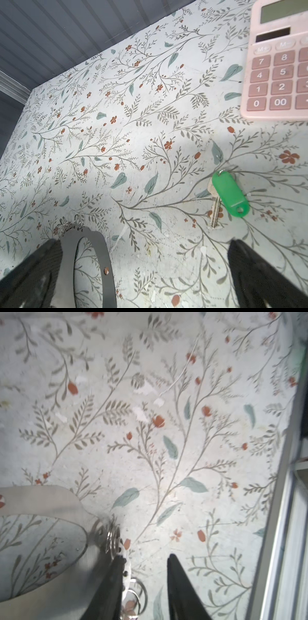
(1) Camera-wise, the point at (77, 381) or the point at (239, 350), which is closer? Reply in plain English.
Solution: The point at (77, 381) is nearer the lens.
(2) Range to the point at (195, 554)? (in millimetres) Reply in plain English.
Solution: The depth is 161 mm.
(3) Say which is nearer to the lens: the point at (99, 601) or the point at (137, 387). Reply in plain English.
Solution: the point at (99, 601)
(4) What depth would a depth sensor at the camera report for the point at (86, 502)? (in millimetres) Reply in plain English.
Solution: Somewhere near 136 mm.
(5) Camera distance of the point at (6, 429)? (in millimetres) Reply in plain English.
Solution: Close to 124 mm.
